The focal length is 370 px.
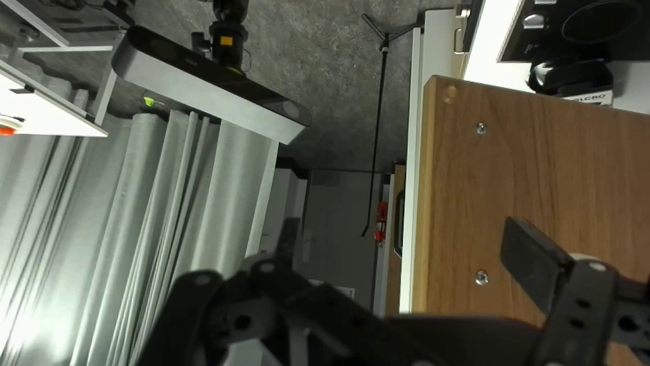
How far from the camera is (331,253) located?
3.72m

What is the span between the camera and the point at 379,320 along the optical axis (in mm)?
85

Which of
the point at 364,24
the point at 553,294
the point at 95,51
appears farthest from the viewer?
the point at 95,51

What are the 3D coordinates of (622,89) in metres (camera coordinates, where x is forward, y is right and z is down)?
(1.164, 0.925, -0.295)

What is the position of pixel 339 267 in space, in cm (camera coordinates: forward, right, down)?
(364.6, 12.8, 81.7)

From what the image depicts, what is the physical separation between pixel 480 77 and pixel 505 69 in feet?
0.23

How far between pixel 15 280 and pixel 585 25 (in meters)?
3.36

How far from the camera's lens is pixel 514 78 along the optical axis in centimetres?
115.8

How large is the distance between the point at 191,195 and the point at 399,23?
2052mm

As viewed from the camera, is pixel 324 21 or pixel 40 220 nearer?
pixel 324 21

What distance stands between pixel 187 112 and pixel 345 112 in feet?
4.56

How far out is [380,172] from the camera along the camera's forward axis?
389.8 cm

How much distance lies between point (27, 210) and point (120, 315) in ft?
3.26

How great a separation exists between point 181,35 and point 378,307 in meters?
2.73

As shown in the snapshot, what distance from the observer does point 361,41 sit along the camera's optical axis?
2.16 meters

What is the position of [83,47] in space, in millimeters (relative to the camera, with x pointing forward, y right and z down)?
(2326, -1515, -849)

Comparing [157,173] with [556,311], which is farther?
[157,173]

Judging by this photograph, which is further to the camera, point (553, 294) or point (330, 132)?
point (330, 132)

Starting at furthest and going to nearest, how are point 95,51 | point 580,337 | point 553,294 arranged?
point 95,51
point 553,294
point 580,337

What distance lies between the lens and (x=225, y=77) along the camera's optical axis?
31.5 cm

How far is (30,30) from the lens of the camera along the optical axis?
2.30 meters

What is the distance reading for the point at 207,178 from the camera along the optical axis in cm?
309.5

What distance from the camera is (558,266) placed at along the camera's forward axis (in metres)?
0.12
